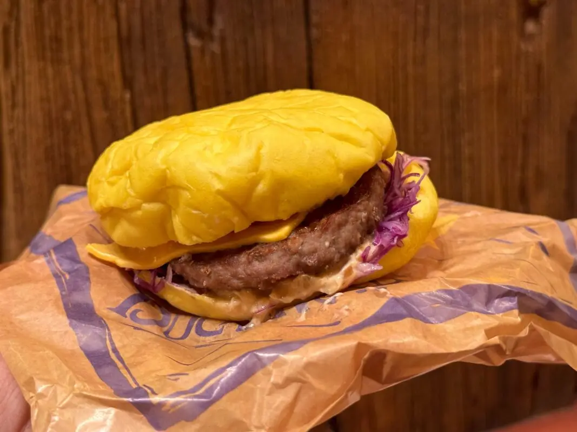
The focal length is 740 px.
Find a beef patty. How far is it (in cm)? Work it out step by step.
Pixel: (299, 247)
Endpoints: (193, 287), (382, 206)
Apparent size = √((382 − 193)² + (287 − 206)²) = 206 px
True size ≈ 6.7 cm
Depth = focal length × true size / apparent size = 740 × 6.7 / 206 = 24.1 cm
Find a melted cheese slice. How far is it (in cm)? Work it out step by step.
Pixel: (181, 249)
Endpoints: (91, 255), (304, 218)
Apparent size = √((304 − 91)² + (255 − 218)²) = 216 px
True size ≈ 7.3 cm
Depth = focal length × true size / apparent size = 740 × 7.3 / 216 = 25.0 cm
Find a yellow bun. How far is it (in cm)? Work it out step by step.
Pixel: (234, 166)
Endpoints: (92, 205), (392, 127)
Apparent size = √((392 − 92)² + (205 − 127)²) = 310 px
True size ≈ 9.8 cm
Depth = focal length × true size / apparent size = 740 × 9.8 / 310 = 23.4 cm
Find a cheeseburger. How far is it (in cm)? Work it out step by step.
Pixel: (260, 202)
Endpoints: (101, 219), (433, 188)
Apparent size = √((433 − 101)² + (219 − 188)²) = 333 px
True size ≈ 10.9 cm
Depth = focal length × true size / apparent size = 740 × 10.9 / 333 = 24.2 cm
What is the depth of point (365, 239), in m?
0.249
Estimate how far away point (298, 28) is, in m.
0.336
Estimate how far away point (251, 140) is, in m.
0.226
